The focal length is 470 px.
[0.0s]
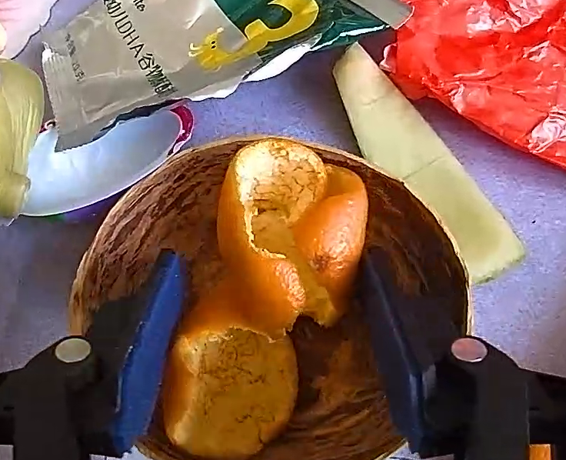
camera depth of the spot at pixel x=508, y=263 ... 131 millimeters
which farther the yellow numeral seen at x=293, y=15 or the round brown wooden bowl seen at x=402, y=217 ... the yellow numeral
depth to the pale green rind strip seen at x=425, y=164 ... 145 millimeters
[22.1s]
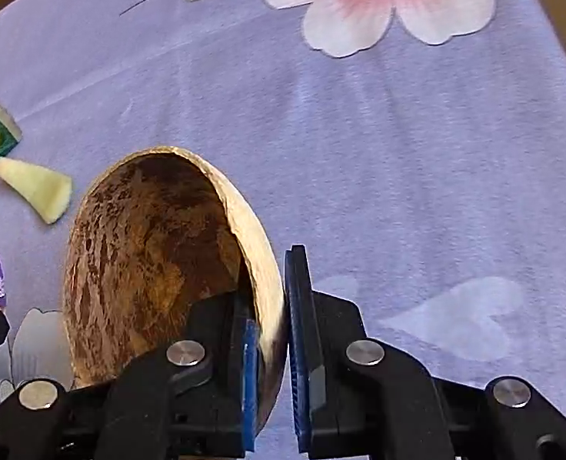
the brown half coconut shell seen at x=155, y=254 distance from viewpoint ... 160 millimeters
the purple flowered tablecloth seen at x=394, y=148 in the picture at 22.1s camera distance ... 223 millimeters
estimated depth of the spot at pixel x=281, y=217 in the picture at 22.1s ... 234 millimeters
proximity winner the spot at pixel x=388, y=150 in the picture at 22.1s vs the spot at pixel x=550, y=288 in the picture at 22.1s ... the spot at pixel x=550, y=288 in the picture at 22.1s
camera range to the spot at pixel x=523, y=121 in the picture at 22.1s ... 203 millimeters
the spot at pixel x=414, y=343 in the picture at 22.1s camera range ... 191 millimeters
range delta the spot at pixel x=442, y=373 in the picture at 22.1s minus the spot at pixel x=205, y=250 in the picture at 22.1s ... 31 millimeters
